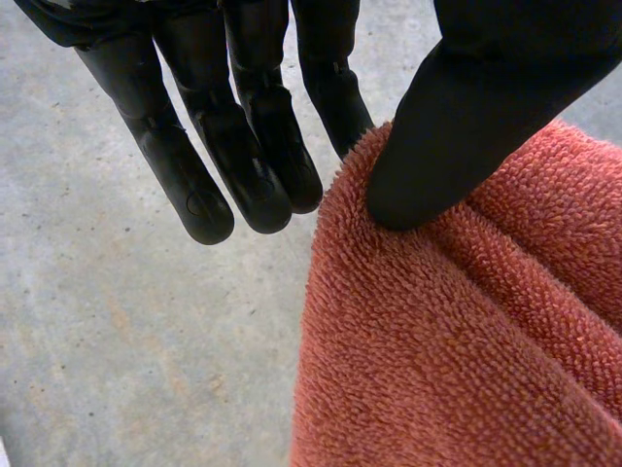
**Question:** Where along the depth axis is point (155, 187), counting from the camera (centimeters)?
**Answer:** 76.2

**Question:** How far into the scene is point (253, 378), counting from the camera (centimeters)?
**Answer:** 68.0

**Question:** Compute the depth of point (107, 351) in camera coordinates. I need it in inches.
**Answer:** 25.9

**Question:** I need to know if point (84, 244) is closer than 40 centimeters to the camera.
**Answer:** No.

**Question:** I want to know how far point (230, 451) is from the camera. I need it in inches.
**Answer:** 25.2

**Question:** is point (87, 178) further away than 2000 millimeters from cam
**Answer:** No.

